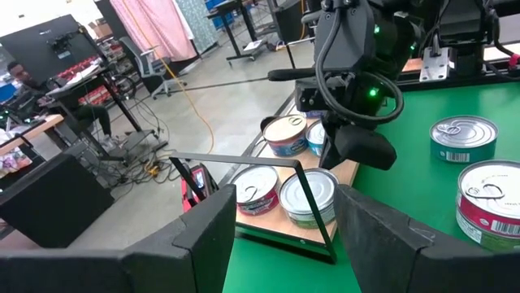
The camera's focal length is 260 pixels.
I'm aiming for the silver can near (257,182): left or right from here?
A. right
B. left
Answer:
B. left
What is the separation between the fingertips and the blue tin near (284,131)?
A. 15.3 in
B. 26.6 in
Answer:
A. 15.3 in
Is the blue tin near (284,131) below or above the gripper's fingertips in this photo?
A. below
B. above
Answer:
B. above
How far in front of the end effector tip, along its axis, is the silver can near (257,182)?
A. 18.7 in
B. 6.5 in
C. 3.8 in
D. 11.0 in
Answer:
D. 11.0 in
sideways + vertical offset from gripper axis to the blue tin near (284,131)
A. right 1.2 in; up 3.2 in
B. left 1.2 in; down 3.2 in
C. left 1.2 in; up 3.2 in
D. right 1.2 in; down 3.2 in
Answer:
D. right 1.2 in; down 3.2 in
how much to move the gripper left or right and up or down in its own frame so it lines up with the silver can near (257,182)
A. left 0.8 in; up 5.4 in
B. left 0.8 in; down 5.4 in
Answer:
B. left 0.8 in; down 5.4 in
